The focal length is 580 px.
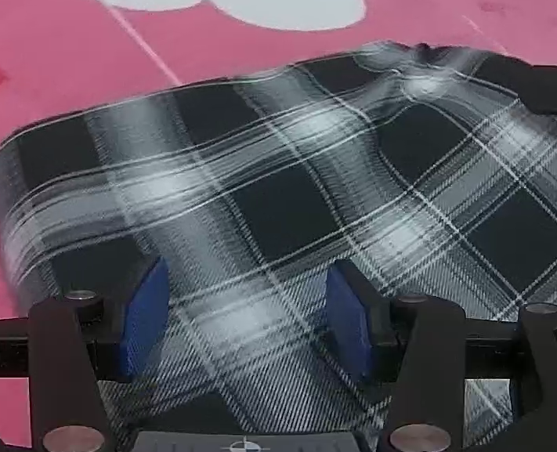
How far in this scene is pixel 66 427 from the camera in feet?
0.222

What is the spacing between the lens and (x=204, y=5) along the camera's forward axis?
35.8 cm

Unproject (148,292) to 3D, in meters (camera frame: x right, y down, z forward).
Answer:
(-0.027, 0.014, 0.120)

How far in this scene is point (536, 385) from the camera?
7.8 cm

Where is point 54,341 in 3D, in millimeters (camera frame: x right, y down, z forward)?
(-34, 19, 85)

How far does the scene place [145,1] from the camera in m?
0.351

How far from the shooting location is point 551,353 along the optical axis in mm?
81

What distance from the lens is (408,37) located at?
0.363 m

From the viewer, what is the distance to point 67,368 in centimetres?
7.9

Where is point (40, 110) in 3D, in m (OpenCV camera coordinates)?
(-0.120, -0.055, 0.273)

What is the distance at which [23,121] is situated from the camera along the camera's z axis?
0.873 feet

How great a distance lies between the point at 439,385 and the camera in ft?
0.254
